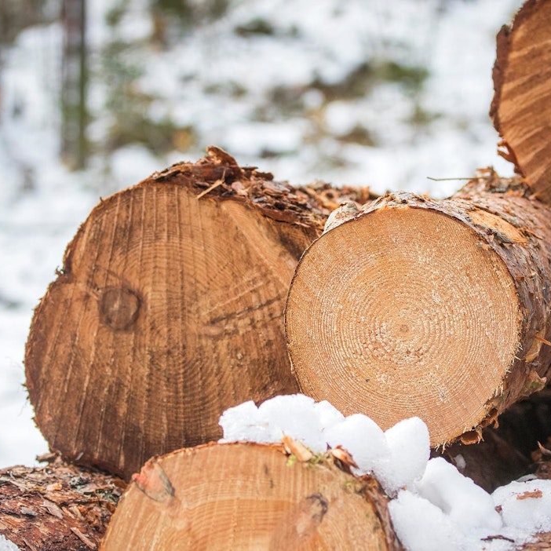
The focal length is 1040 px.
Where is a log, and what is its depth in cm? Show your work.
Location: (171, 311)
Edges: (59, 450), (275, 183)
Span in pixels = √((275 − 59)² + (450 − 183)²) = 343 px
True span ≈ 39.0 cm
Depth = focal length × true span ÷ span in pixels = 1040 × 39.0 ÷ 343 = 118.3 cm
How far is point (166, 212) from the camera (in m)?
1.167
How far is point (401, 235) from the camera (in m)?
1.016
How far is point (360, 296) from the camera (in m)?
1.035
